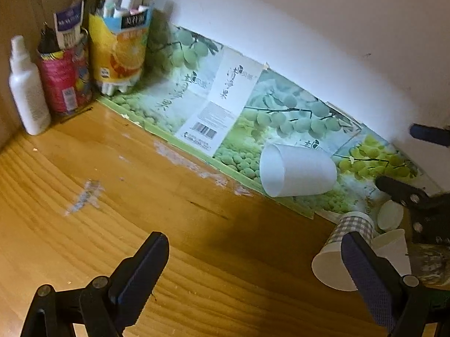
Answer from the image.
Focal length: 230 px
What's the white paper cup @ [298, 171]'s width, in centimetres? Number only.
6.0
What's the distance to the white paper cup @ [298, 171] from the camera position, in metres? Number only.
0.255
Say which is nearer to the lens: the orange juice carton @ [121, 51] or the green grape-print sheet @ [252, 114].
orange juice carton
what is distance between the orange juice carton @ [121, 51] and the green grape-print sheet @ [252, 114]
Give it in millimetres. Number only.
207
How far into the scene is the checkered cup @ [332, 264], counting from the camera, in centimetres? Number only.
22.5
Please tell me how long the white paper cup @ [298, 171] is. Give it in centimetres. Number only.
10.2
